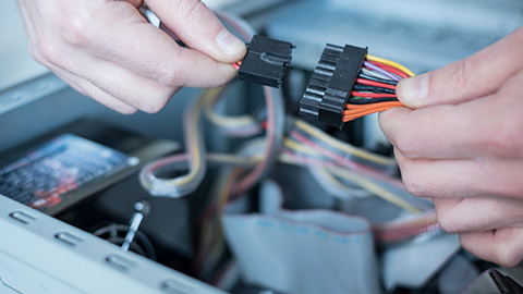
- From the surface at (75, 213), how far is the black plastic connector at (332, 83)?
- 7.7 inches
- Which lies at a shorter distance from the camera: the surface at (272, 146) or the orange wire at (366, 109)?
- The orange wire at (366, 109) is nearer the lens.
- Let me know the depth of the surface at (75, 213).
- About 19.6 inches.
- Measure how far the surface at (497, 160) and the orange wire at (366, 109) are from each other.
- 3.2 inches or so.
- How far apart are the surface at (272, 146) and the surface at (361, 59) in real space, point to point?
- That's roughly 7.3 inches.
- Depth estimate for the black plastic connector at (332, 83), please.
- 16.9 inches from the camera.
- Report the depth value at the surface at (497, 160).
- Around 15.1 inches.
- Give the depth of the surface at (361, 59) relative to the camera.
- I'd say 17.3 inches.
